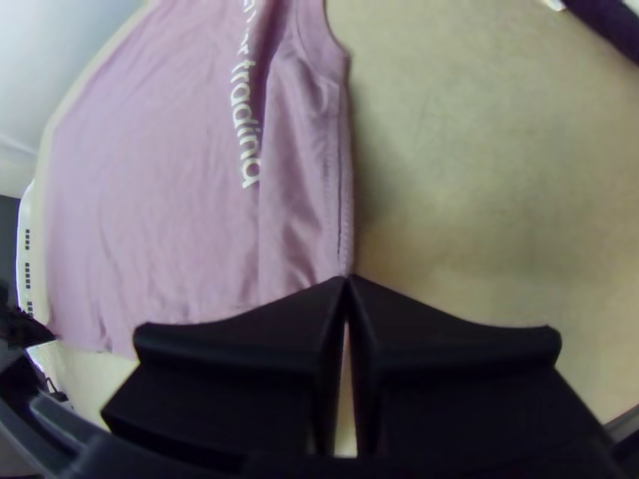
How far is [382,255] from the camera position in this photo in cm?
13.5

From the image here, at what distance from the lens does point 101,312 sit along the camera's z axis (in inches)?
10.27

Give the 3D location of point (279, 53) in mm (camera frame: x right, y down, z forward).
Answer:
(-27, -111, 159)

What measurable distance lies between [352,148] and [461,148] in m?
0.05

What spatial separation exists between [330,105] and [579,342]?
0.17 meters

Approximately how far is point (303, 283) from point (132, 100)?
27.8cm

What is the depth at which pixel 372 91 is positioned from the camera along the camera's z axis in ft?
0.46

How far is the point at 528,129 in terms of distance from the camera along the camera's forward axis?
10.6 cm

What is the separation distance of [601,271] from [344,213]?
0.401ft

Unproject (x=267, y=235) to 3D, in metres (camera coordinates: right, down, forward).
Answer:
(-0.026, -0.002, 0.151)

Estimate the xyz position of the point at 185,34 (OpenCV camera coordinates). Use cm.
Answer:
(-13.7, -19.3, 22.6)

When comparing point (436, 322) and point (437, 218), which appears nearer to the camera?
point (436, 322)

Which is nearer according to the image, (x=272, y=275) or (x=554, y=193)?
(x=554, y=193)

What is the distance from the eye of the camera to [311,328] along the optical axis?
0.06 meters

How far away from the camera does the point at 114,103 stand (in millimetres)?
282

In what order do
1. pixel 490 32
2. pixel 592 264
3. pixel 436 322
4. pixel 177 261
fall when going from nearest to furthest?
pixel 436 322 < pixel 592 264 < pixel 490 32 < pixel 177 261

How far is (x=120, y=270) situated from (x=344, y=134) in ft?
0.78

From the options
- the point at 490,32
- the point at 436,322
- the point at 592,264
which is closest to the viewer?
the point at 436,322

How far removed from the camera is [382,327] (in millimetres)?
55

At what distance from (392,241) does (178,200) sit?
0.495ft

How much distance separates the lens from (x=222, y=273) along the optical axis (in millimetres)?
176

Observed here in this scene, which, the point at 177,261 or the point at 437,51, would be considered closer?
the point at 437,51

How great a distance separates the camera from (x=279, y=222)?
5.80 inches
